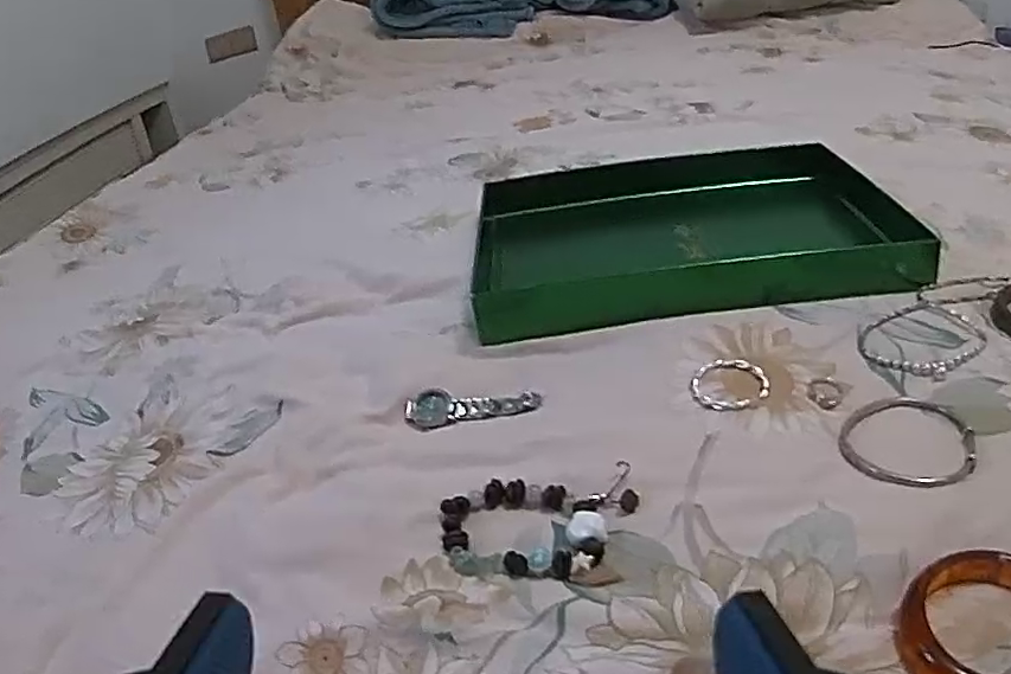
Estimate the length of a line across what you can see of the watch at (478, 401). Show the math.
True size ≈ 7.0 cm
Edges: (405, 414), (532, 392)
Size in the image = √((532 − 405)² + (414 − 392)²) = 129 px
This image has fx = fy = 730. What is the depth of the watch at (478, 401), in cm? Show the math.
Distance = focal length × true size / size in the image = 730 × 7.0 / 129 = 39.6 cm
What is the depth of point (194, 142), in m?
1.19
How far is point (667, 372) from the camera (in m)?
0.38
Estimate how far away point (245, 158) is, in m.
1.08
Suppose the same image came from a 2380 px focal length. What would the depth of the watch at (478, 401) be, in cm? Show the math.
Distance = focal length × true size / size in the image = 2380 × 7.0 / 129 = 129.1 cm
